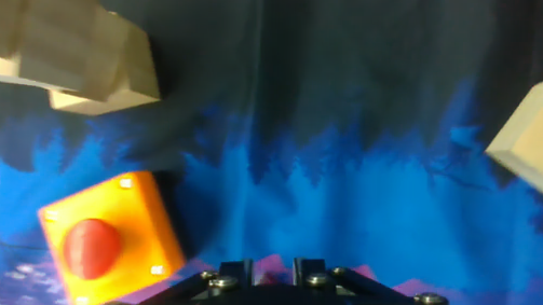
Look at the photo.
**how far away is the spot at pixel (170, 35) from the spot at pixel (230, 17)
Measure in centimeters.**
5.3 centimeters.

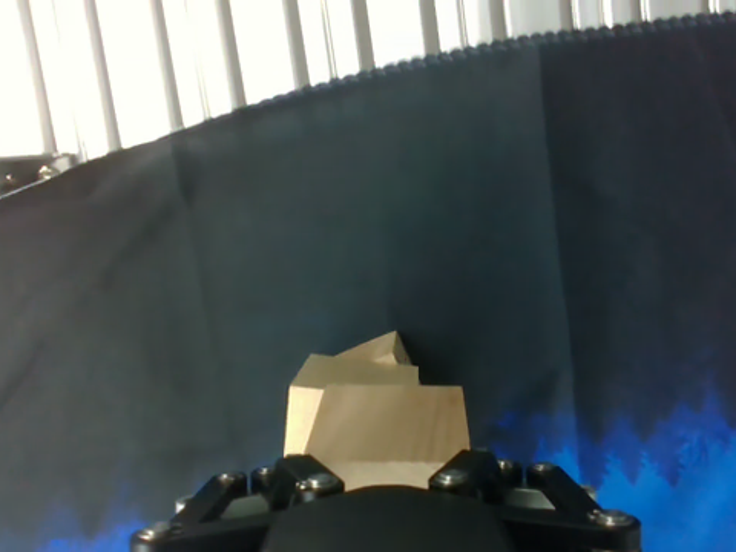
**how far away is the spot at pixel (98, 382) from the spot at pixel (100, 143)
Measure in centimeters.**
14.8 centimeters.

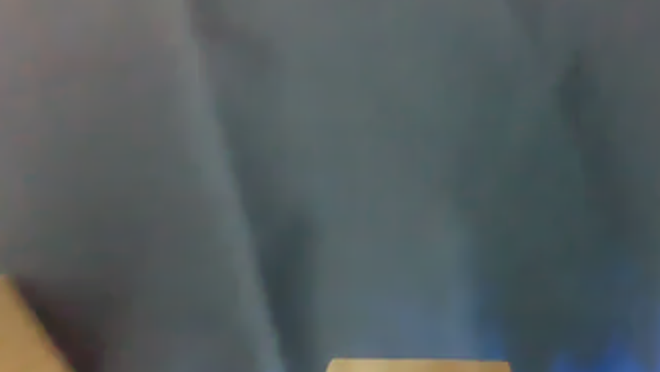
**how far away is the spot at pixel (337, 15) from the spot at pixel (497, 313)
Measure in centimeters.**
12.4 centimeters.

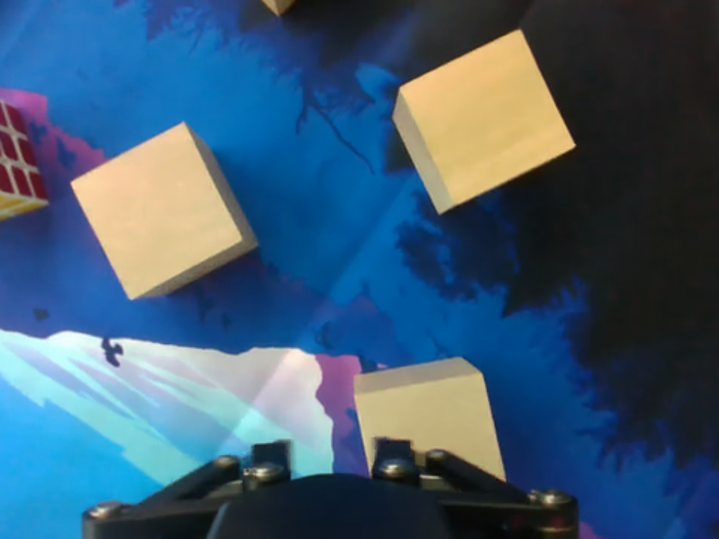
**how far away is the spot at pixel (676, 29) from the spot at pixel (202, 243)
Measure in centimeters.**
27.1 centimeters.

